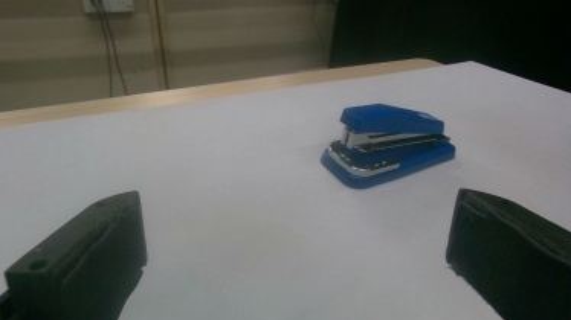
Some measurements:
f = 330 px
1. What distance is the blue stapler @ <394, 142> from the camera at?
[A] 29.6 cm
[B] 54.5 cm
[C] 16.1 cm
A
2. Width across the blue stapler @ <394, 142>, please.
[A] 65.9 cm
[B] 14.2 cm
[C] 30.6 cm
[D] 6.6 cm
D
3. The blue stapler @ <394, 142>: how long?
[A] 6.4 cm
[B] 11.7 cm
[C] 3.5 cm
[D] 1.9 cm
B
